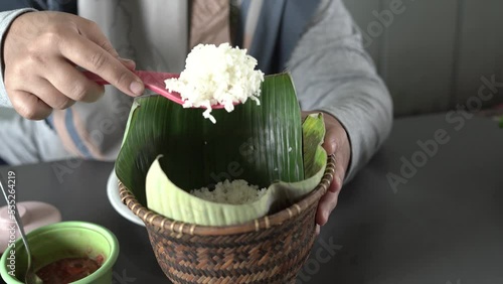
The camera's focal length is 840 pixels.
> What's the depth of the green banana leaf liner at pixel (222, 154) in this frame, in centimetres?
90.3cm.
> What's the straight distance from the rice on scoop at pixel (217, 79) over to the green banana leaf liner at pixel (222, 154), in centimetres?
12.6cm.
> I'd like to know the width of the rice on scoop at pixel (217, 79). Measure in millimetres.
93mm.
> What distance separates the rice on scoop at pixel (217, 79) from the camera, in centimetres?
80.1cm.
